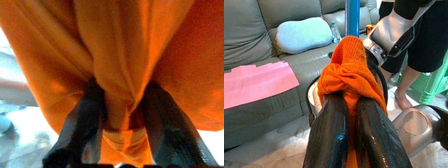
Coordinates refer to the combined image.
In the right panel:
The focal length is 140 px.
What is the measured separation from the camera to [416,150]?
0.300 meters

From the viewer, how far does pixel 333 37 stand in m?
1.223

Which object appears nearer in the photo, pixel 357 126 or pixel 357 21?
pixel 357 126

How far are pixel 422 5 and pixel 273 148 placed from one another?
3.453 ft

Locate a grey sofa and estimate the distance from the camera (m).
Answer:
[266, 21], 1.086 m

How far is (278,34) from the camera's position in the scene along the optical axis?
106.9cm

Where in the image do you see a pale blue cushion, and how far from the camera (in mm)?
[306, 34], 1098 mm

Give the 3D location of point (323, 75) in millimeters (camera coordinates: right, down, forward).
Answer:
(-8, -5, 85)

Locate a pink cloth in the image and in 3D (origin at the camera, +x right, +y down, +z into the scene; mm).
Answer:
(255, 81), at (-483, -8, 835)

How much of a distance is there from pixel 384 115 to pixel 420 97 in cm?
130.1

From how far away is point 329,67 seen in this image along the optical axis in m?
0.084

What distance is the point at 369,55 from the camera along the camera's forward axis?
26.5 centimetres

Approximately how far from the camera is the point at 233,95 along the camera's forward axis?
74.7 centimetres

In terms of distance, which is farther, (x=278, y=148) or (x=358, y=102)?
(x=278, y=148)

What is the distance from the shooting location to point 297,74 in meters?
0.891

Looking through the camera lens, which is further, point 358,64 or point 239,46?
point 239,46

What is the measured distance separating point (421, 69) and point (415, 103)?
394 mm

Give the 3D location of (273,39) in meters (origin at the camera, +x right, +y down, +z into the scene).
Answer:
(-0.502, -0.355, 1.127)

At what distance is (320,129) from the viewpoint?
6.0cm

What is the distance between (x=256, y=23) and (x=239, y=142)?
0.831m
